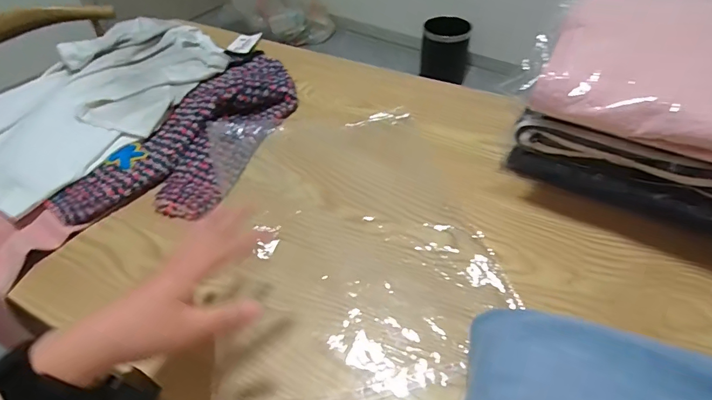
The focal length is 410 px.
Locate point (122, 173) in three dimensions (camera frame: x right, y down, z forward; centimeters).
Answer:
(-30.5, -3.4, 54.1)

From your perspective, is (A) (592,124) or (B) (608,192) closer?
(A) (592,124)

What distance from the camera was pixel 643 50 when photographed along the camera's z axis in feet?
1.360

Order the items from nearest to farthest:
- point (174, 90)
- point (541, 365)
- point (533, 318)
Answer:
point (541, 365) → point (533, 318) → point (174, 90)

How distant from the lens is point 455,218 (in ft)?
1.613

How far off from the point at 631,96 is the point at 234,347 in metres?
0.444

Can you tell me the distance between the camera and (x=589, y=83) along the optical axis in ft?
1.349

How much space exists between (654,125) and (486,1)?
1.792 meters

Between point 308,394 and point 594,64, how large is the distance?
42.4 cm

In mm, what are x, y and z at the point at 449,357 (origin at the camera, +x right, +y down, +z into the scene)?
(84, 143, 376)

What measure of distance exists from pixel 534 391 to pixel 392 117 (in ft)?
1.417

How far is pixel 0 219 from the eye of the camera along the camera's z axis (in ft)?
1.594

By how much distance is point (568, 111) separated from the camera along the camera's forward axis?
1.338 feet

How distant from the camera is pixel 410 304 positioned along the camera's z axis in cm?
41.2

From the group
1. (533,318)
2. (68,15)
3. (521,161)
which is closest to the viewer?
(533,318)

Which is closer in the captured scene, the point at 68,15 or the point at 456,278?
the point at 456,278

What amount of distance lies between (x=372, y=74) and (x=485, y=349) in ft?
1.714

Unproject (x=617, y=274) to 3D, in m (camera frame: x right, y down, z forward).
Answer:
(0.268, 0.077, 0.425)

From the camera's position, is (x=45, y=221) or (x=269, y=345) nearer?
(x=269, y=345)

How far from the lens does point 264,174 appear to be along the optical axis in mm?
554

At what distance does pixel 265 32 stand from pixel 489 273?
2.246 metres

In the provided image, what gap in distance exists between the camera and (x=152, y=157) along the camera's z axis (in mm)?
563

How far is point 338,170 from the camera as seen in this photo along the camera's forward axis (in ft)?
1.830
